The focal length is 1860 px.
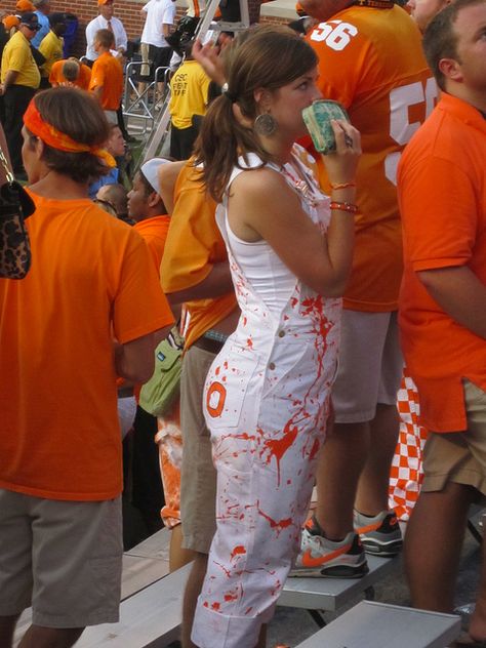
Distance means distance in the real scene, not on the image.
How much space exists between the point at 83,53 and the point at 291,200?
3174cm

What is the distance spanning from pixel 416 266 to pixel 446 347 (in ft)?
0.90

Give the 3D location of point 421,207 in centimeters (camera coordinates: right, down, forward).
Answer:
(46, -30, 483)

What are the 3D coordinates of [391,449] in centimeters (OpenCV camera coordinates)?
(48, 41, 609)

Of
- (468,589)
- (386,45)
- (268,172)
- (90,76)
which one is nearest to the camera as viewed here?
(268,172)

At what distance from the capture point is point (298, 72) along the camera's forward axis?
182 inches

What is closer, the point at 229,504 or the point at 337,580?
the point at 229,504

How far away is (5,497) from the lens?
4856mm

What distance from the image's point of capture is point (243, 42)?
185 inches

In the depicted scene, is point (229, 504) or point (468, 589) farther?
point (468, 589)

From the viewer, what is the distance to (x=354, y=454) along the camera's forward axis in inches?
219

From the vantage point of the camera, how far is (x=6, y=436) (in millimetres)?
4853

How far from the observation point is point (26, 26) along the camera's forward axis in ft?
85.3

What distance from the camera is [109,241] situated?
15.9ft

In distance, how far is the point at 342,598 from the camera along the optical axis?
5.56 m

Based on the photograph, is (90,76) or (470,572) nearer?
(470,572)

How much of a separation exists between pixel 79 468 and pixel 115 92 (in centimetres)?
2036

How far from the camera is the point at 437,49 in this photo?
5.03 meters

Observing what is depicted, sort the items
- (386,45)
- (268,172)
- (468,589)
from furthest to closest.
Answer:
1. (468,589)
2. (386,45)
3. (268,172)

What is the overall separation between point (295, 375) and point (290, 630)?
6.54 ft

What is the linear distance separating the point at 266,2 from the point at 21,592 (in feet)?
81.4

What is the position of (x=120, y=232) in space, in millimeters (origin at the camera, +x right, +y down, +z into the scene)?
(-320, -240, 4869)

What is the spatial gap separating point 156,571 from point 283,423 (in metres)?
2.66
